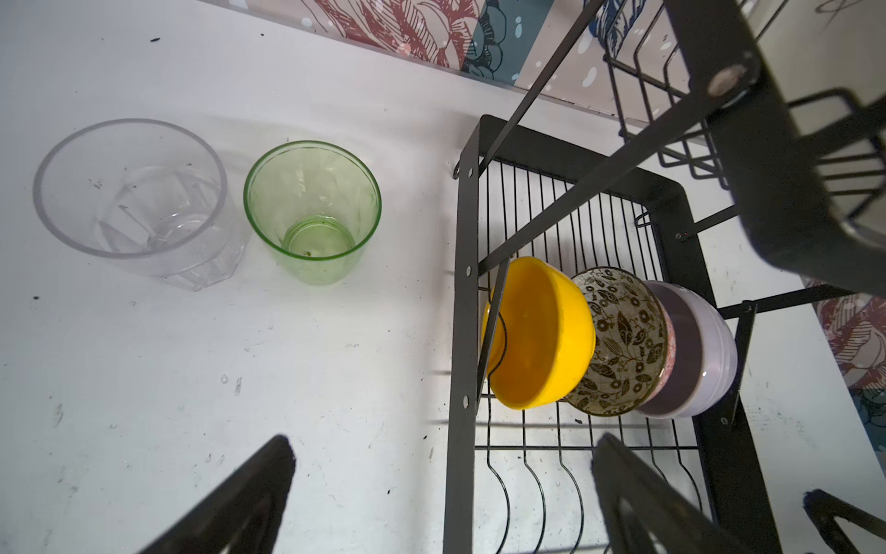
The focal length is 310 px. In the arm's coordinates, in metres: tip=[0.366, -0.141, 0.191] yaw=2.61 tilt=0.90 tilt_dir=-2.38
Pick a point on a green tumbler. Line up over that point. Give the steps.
Green tumbler: pixel (312, 211)
Spot straight below the gripper: (365, 423)
Offset right in the picture ≈ -0.062 m
Offset up in the picture ≈ 0.168 m
Picture right, in the arm's axes = (cos(yaw), sin(yaw)) = (cos(2.61), sin(2.61)) = (-0.862, 0.507)
Picture up, in the arm's axes = (-sin(yaw), cos(yaw)) = (-0.507, -0.862)
Move = offset right · picture right + offset up · picture up = -0.062 · (-0.862, 0.507) + 0.168 · (-0.507, -0.862) = (-0.032, -0.176) m
Goal = tip + move = (0.366, -0.141) + (-0.032, -0.176) = (0.334, -0.317) m
Distance to move = √((-0.032)² + (-0.176)²) = 0.179 m
Lined up already (within 0.02 m)? 0.179 ≥ 0.02, so no
